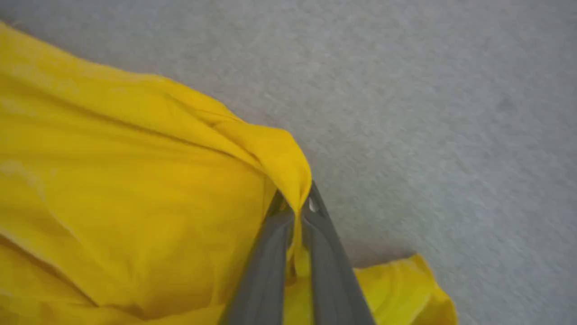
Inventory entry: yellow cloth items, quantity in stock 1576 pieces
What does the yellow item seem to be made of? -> Soft fabric
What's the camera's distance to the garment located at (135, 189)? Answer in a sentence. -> The distance between the lens and the garment located at (135, 189) is 106 millimeters.
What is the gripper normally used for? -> Grasping and holding objects
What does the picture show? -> A dark gripper is pinching a piece of yellow cloth over a plain grey surface.
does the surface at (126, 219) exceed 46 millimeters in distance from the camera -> Yes
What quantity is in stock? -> The quantity in stock is 1576 pieces.
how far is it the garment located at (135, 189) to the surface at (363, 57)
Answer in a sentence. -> The actual distance between the garment located at (135, 189) and the surface at (363, 57) is close to 129 millimeters.
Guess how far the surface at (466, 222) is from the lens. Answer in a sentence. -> From the viewpoint of this photo, the surface at (466, 222) is 108 millimeters away.
